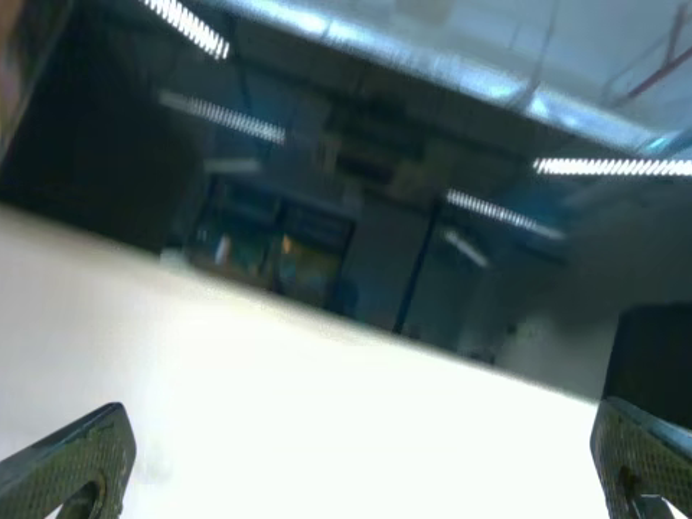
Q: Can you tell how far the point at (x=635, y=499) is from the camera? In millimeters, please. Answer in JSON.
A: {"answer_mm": 81}
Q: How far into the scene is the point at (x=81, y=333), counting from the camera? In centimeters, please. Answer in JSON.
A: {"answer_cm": 63.9}
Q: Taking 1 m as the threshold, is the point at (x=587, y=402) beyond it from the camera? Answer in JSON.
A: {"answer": false}
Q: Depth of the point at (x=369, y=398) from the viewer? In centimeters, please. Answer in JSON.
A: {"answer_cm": 65.3}
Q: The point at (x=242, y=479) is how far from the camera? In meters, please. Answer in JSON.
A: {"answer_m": 0.626}
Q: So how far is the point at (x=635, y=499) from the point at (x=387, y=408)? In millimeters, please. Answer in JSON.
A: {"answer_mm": 595}
